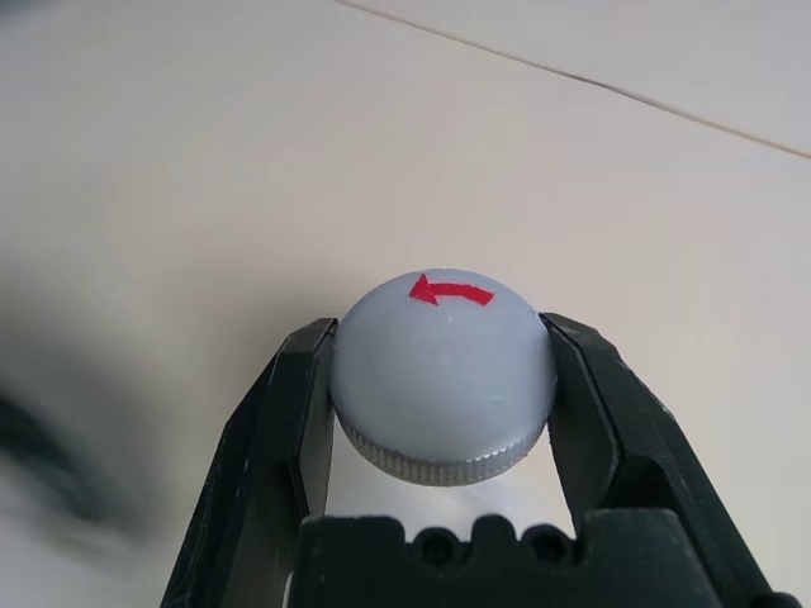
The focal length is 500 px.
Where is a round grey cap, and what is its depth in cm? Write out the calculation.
Pixel: (444, 374)
Endpoints: (331, 377), (556, 377)
Size in the image = 556 - 331 = 225 px
True size ≈ 5.0 cm
Depth = focal length · true size / size in the image = 500 · 5.0 / 225 = 11.1 cm
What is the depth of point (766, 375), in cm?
23.3
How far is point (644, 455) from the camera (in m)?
0.076
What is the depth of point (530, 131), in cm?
34.9
